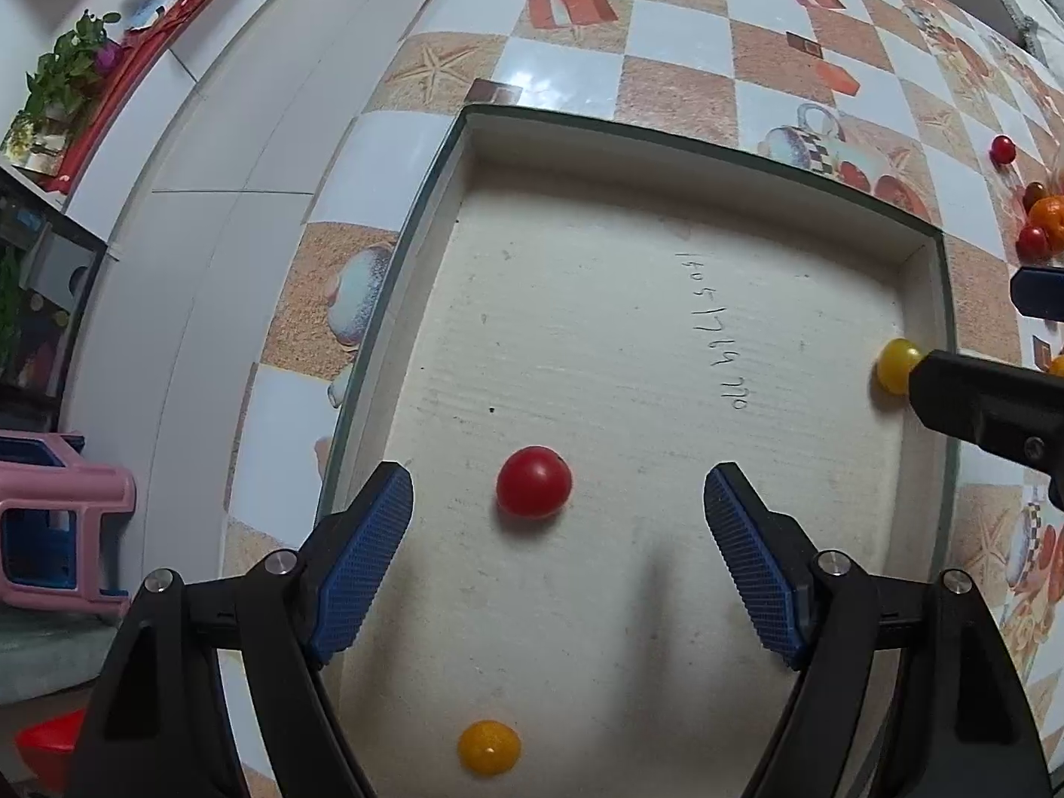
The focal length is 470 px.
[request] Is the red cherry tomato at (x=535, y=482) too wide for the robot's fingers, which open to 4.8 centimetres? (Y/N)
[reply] N.
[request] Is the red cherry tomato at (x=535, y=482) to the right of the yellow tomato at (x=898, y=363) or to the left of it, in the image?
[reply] Left.
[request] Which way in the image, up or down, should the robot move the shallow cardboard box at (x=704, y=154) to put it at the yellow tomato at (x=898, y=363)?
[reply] Down.
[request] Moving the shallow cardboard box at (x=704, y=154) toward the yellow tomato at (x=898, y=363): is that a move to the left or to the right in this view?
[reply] Right.
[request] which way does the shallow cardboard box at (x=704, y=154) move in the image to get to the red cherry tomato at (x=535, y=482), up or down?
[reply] Down.
